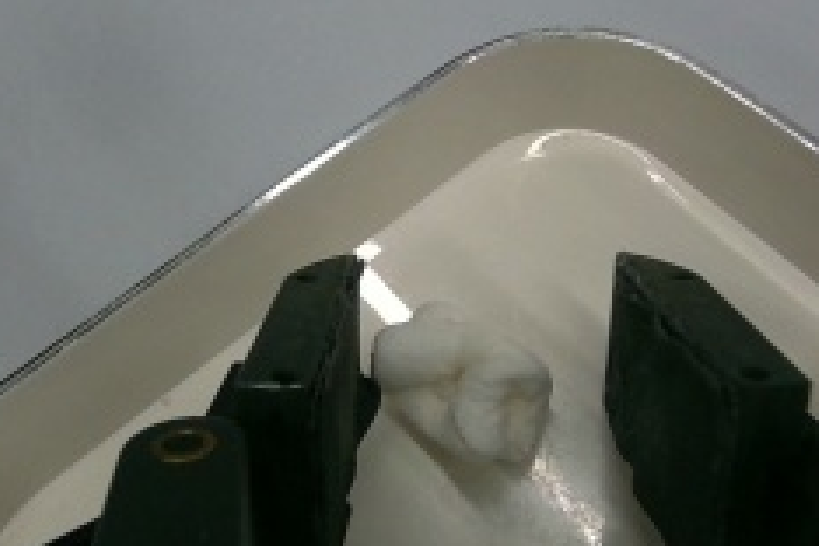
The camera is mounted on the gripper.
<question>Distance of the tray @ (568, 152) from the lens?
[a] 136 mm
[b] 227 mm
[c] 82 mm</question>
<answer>a</answer>
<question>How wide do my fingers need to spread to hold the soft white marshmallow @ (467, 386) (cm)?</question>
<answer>1.6 cm</answer>
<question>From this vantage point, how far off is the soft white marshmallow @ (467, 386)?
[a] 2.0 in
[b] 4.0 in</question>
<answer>b</answer>
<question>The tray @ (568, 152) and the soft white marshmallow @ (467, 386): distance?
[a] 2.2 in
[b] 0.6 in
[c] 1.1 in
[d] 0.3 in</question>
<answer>a</answer>
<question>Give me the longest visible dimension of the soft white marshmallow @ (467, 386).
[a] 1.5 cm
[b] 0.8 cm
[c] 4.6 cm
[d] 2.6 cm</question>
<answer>d</answer>
